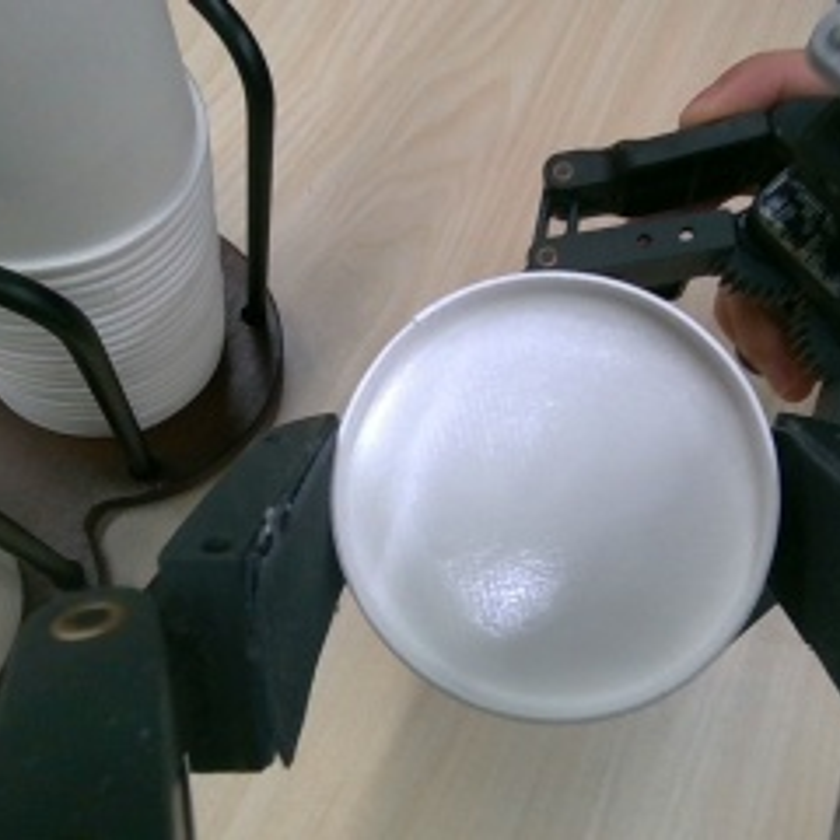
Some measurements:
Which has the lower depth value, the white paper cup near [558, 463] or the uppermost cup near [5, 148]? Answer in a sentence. Looking at the white paper cup near [558, 463] and the uppermost cup near [5, 148], the camera sits closer to the white paper cup.
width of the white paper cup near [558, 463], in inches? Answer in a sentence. The estimated width of the white paper cup near [558, 463] is 2.0 in.
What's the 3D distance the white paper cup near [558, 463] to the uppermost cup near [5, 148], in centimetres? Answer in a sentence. Measured point to point, the white paper cup near [558, 463] and the uppermost cup near [5, 148] are 11.1 cm apart.
